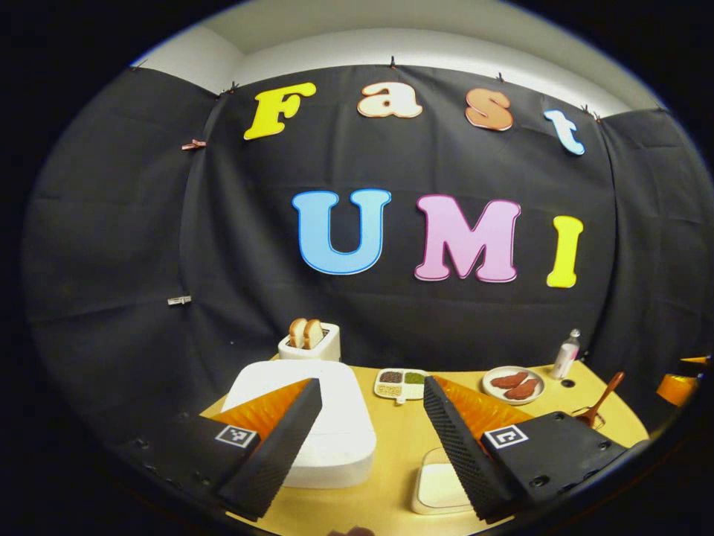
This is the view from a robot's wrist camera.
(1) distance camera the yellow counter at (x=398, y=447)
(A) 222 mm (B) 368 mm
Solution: B
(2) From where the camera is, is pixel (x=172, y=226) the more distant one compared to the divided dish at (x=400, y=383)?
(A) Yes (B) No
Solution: A
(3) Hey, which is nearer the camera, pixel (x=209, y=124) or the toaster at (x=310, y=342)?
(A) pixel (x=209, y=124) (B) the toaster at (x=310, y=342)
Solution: B
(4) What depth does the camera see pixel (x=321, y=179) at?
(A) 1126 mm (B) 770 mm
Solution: B
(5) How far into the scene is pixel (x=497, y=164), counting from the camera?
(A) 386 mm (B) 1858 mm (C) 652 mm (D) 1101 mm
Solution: C
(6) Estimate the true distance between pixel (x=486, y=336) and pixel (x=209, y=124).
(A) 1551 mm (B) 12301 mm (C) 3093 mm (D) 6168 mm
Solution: A
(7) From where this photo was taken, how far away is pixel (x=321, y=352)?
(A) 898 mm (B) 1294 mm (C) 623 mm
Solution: C
